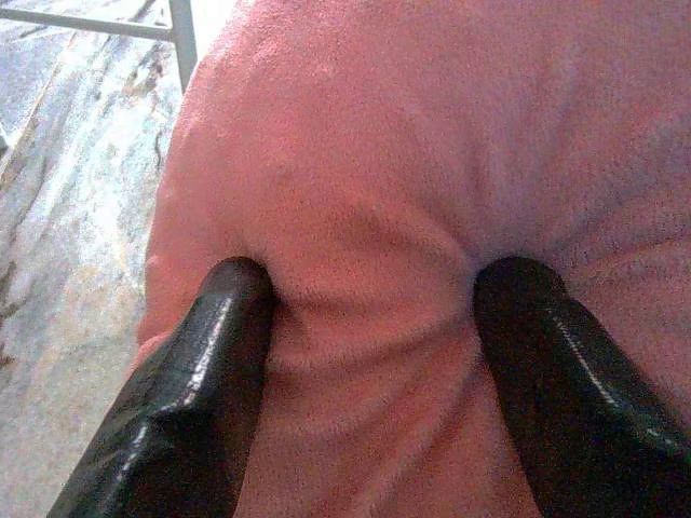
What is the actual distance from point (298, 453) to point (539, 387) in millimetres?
47

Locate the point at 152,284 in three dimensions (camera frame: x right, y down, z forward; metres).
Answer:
(-0.057, 0.007, 0.126)

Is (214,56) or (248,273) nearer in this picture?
(248,273)

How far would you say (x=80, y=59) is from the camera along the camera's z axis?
734 mm

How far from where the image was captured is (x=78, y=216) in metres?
0.556

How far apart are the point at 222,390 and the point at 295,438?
0.096ft

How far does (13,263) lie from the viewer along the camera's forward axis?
540 millimetres

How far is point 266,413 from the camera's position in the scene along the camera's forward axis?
8.9 centimetres

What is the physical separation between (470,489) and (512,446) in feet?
0.037

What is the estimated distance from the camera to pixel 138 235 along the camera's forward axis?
1.703 feet

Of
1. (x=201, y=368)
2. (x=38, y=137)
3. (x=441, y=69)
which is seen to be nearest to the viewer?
(x=201, y=368)

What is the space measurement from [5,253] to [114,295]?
0.631 ft

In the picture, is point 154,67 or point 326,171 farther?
point 154,67

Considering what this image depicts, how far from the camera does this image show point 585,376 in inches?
2.44

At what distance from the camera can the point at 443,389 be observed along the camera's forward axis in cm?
8.8

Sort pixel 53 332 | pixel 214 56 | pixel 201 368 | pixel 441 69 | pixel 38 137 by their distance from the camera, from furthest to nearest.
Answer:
pixel 38 137 > pixel 53 332 > pixel 214 56 > pixel 441 69 > pixel 201 368

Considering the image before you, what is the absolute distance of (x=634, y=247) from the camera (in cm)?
8.5

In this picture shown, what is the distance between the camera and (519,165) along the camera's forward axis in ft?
0.281

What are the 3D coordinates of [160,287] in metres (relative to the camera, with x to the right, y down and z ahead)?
(-0.054, 0.007, 0.123)

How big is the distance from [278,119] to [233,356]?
51 millimetres

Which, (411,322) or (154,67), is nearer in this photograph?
(411,322)

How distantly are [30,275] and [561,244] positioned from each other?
612mm

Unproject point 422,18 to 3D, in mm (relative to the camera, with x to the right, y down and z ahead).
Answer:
(14, -47, 84)
